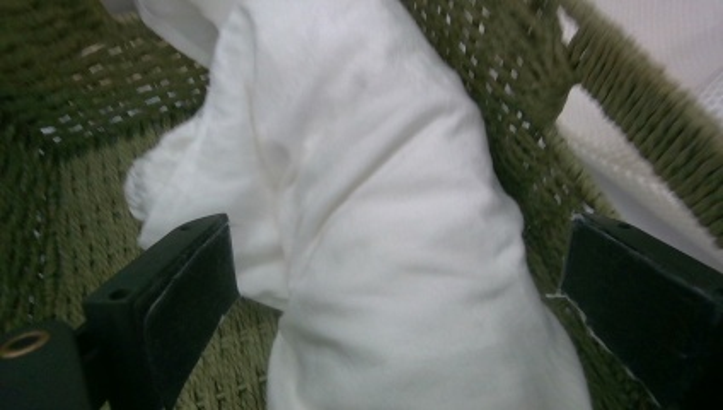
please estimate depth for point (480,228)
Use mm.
131 millimeters.
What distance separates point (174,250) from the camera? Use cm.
7.3 centimeters.
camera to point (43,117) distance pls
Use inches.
8.9 inches.
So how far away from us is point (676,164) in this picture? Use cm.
10.1 centimeters.
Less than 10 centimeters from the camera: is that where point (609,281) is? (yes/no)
Yes.
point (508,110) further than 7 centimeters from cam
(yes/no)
Yes.
